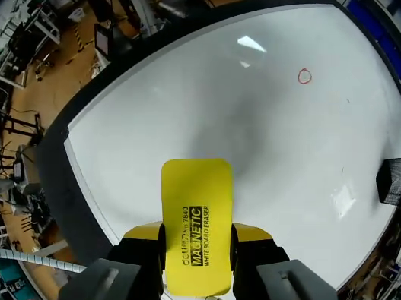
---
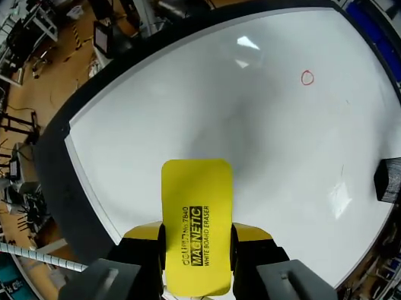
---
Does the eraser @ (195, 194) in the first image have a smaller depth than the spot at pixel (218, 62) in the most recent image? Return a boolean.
true
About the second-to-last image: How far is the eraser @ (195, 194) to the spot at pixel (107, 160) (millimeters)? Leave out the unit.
162
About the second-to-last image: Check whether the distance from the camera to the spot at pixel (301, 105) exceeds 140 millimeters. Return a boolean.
true
